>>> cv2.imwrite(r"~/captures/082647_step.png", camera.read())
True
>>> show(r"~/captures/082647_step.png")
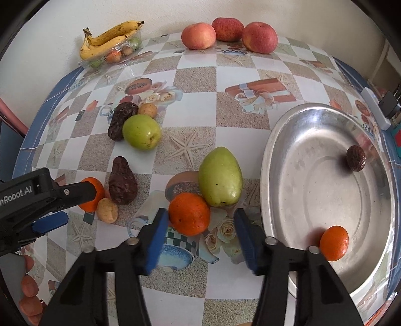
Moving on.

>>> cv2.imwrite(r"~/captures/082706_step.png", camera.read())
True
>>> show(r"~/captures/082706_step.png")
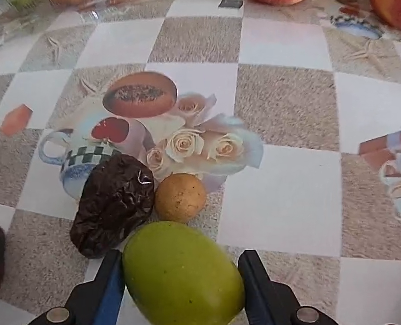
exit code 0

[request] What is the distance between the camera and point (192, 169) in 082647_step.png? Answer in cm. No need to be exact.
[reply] 16 cm
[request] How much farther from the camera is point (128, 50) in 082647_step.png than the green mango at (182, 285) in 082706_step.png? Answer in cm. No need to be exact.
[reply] 19 cm
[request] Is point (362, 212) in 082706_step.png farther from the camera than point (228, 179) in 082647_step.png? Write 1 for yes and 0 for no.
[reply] 1
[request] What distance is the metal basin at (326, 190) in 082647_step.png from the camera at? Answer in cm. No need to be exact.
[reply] 13 cm
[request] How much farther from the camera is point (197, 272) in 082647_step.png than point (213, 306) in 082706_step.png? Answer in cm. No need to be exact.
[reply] 3 cm
